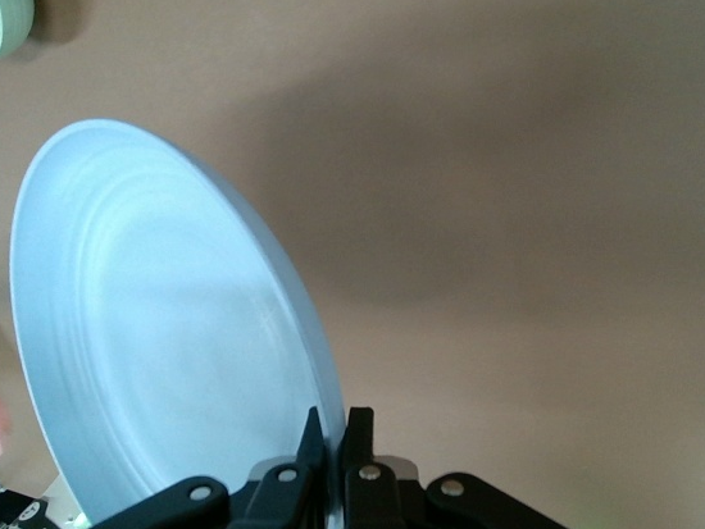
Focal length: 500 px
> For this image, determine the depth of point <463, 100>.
344mm
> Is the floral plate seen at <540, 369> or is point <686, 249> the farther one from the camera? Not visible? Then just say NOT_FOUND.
NOT_FOUND
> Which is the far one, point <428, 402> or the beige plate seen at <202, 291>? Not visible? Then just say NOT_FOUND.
NOT_FOUND
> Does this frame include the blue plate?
yes
